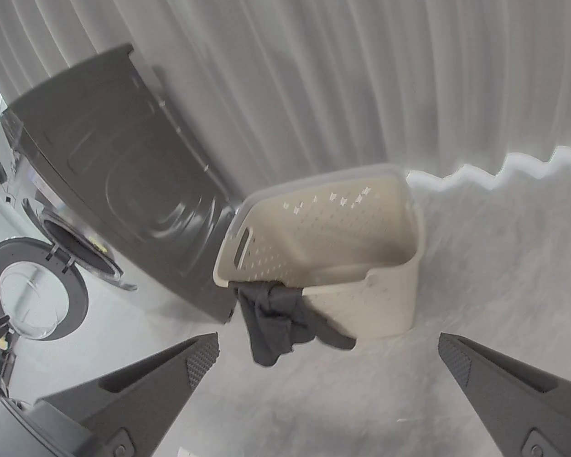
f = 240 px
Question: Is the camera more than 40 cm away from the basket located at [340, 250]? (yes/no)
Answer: Yes

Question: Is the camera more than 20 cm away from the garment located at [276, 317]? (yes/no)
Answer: Yes

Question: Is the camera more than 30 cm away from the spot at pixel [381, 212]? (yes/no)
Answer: Yes

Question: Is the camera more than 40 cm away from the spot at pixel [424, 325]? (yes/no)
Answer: Yes

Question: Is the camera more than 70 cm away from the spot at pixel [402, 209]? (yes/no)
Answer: No

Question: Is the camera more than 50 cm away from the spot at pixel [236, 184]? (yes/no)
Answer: Yes

